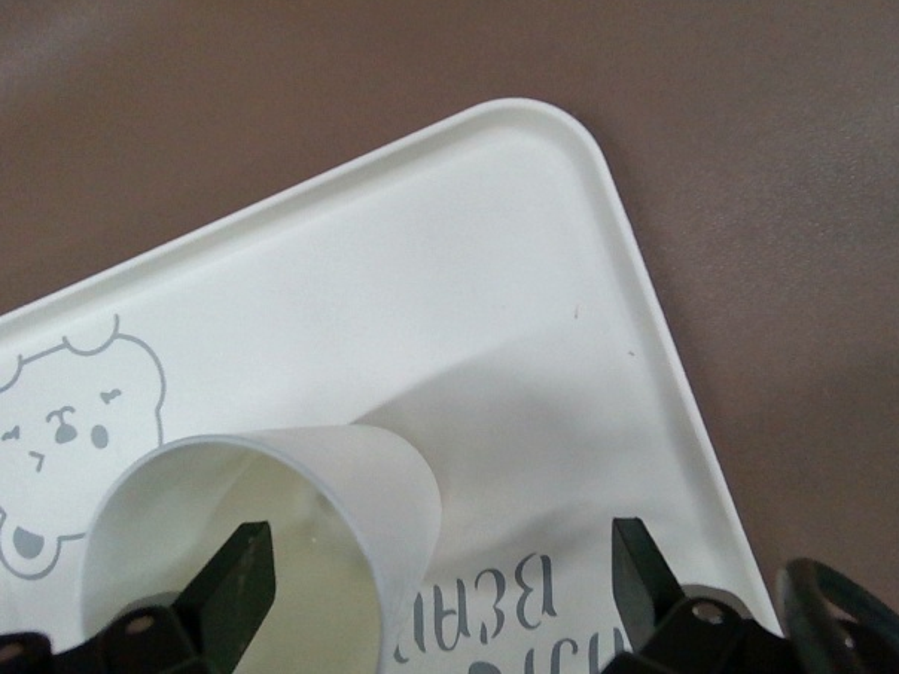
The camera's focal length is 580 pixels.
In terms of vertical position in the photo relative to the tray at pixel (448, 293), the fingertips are further down.
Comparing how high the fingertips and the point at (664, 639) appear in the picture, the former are higher.
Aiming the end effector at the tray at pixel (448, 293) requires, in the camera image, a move up.
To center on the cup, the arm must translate left.
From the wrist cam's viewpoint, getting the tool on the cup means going up.
